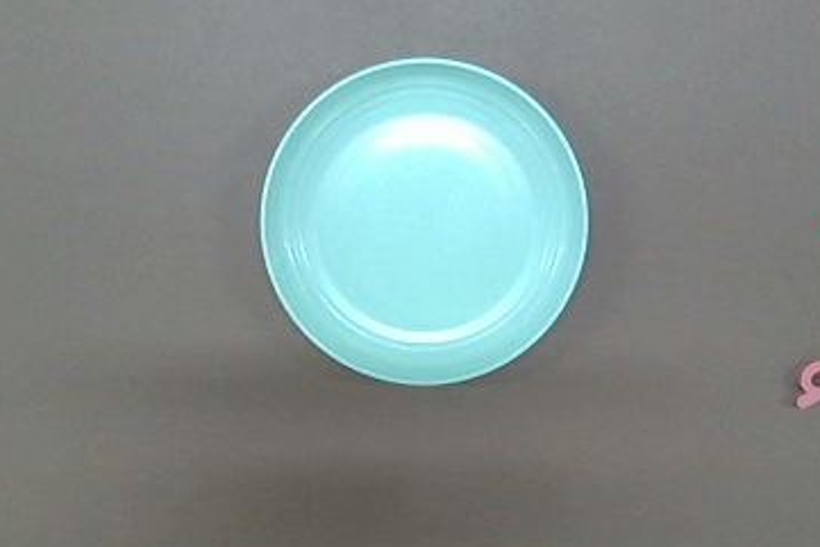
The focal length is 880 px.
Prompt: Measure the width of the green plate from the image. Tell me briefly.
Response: About 19.9 centimeters.

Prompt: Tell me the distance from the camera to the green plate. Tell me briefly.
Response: About 55.1 centimeters from the camera.

